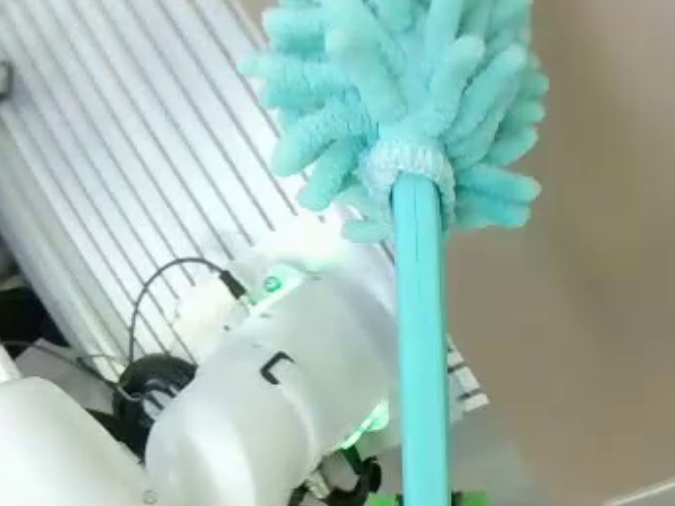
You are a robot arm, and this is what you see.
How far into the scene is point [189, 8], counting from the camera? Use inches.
25.0 in.

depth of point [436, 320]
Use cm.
13.7 cm.

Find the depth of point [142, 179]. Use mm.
715 mm.

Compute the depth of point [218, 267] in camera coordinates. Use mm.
651 mm.

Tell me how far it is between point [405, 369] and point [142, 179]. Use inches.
24.7 in.

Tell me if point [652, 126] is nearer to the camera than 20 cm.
No.

